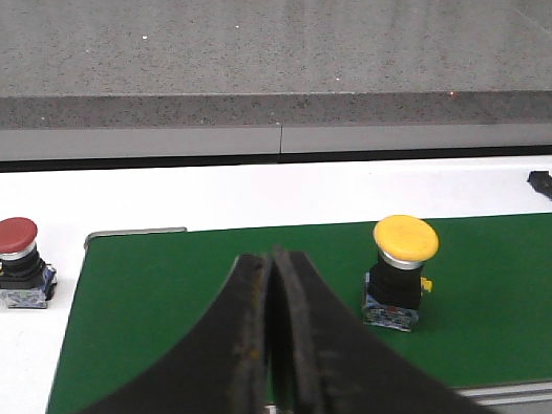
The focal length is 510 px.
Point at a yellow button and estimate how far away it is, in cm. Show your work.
Location: (406, 238)
Edge pixels: (375, 238), (437, 238)
Apparent size = 437 - 375 = 62 px
Actual size ≈ 3.9 cm
Depth = focal length × actual size / apparent size = 510 × 3.9 / 62 = 32.1 cm
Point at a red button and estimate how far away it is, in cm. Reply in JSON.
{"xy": [12, 234], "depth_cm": 40.0}
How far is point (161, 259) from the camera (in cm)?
38.9
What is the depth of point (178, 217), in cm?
52.6
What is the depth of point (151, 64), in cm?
59.2
